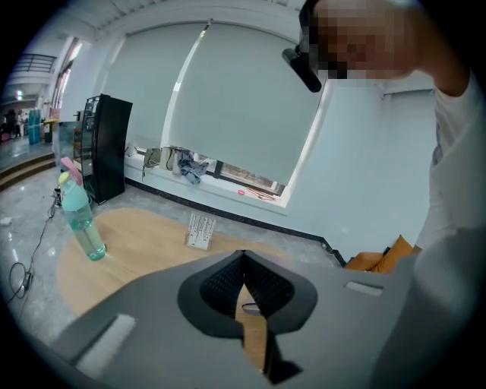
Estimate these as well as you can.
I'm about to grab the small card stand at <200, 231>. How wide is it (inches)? about 4 inches
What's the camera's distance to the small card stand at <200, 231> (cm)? about 41 centimeters
